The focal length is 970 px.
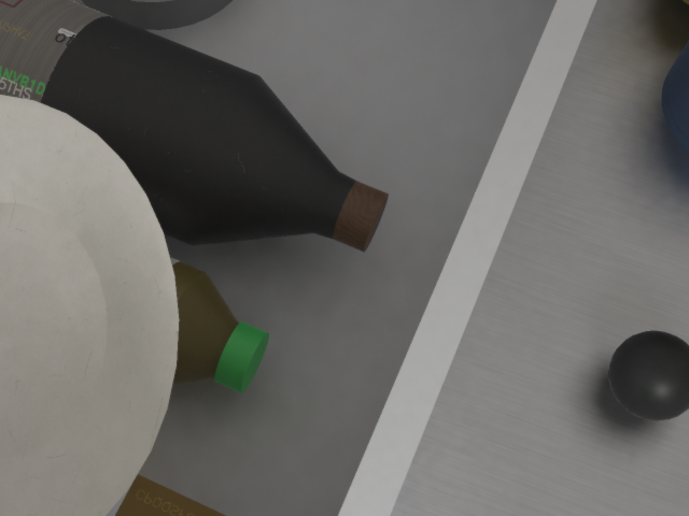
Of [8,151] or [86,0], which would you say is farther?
[86,0]

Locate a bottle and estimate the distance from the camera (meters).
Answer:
(143,106), 0.426 meters

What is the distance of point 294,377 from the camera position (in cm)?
46.9

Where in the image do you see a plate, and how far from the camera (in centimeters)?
[19, 314], 31.6 centimeters

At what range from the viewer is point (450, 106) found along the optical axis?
0.540 meters

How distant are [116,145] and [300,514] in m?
0.186

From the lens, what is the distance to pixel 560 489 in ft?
1.502

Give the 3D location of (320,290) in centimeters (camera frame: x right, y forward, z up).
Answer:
(-1.2, 48.9, -1.7)

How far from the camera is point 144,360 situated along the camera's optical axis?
289 mm

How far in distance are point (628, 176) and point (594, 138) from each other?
29 millimetres

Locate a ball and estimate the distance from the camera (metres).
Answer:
(655, 375), 0.442 metres

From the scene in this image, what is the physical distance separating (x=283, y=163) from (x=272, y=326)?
0.088m

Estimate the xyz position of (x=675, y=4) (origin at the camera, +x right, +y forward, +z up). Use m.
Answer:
(0.200, 0.586, 0.154)

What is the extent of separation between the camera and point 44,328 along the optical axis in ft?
1.026

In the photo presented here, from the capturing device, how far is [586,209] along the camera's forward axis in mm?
522

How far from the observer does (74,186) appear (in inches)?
11.96

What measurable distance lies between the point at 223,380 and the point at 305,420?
5.1 centimetres

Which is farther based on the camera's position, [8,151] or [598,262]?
[598,262]

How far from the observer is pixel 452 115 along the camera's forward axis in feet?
1.765

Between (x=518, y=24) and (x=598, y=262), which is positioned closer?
(x=598, y=262)
